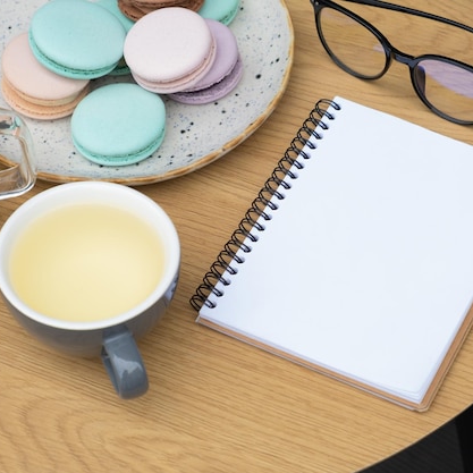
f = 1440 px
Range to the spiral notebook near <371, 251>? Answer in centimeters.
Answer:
about 76.8cm
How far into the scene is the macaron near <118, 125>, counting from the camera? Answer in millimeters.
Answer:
about 787mm
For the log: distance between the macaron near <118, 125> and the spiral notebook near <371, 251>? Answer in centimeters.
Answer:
about 15.5cm
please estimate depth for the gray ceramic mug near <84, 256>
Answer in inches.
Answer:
about 28.2in
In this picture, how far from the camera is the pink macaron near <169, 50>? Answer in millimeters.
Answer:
about 794mm
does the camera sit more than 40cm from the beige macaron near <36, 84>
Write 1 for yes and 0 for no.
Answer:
1
